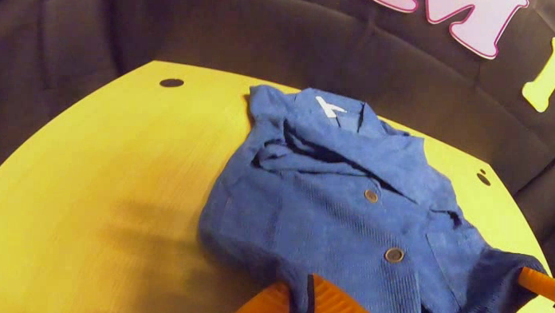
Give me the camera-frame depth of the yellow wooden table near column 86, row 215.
about 221 millimetres

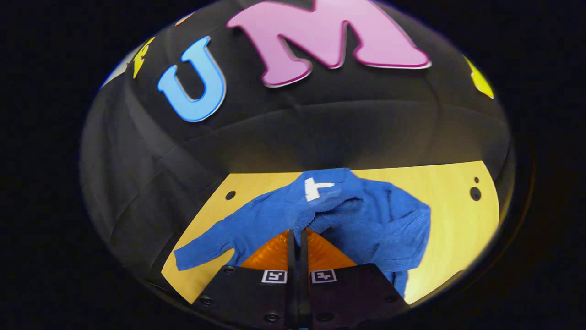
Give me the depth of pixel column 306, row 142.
about 391 millimetres

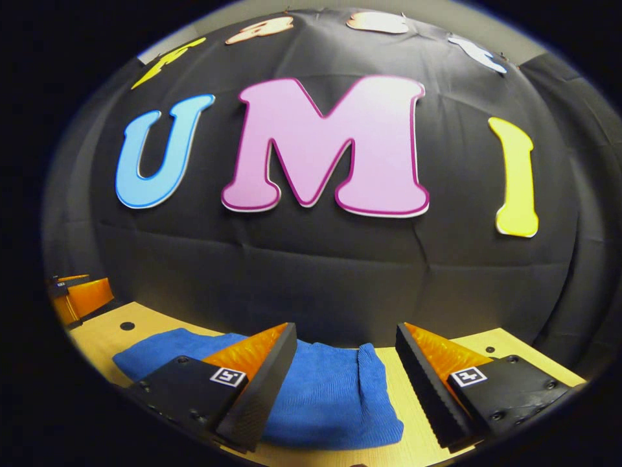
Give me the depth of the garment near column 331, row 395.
about 215 millimetres

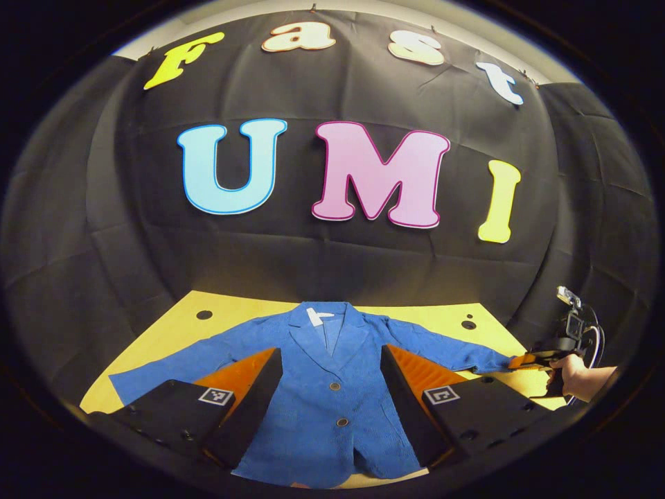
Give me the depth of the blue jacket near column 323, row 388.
about 378 millimetres

